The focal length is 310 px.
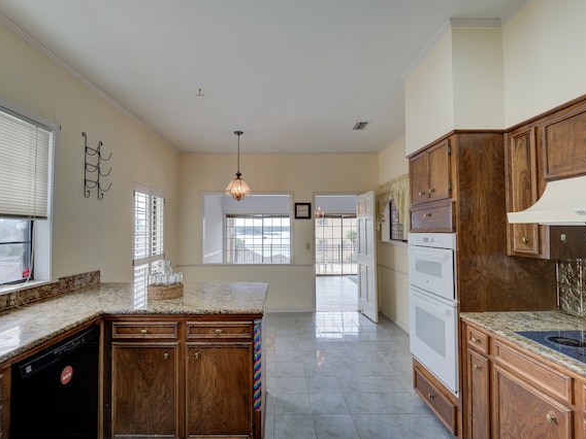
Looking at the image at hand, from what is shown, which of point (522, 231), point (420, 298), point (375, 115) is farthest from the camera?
point (375, 115)

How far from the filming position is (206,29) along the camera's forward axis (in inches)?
81.8

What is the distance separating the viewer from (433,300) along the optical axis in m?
2.29

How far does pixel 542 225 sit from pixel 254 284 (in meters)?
2.12

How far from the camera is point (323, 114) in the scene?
369cm

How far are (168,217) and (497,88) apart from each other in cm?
442

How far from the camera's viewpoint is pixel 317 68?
103 inches

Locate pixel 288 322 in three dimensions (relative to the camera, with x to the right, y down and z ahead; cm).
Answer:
(-8, 162, 485)

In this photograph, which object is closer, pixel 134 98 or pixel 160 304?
pixel 160 304

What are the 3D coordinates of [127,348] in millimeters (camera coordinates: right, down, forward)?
(-1113, 868, 2011)

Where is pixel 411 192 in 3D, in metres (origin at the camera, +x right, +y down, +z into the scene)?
(1.02, -0.24, 2.72)

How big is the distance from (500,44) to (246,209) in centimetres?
729

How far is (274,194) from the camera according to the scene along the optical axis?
548 centimetres

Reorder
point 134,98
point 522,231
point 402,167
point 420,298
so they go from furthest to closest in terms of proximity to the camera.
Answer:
point 402,167
point 134,98
point 420,298
point 522,231

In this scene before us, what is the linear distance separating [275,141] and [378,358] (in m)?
3.26

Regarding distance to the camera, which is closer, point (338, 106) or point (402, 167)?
point (338, 106)

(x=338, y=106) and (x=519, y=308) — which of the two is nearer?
(x=519, y=308)

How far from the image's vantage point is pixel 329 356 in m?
3.58

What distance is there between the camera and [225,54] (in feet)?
7.79

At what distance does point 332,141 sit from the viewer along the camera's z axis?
4.79m

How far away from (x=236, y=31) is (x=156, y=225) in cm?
312

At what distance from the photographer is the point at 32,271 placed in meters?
2.25

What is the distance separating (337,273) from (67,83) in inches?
345
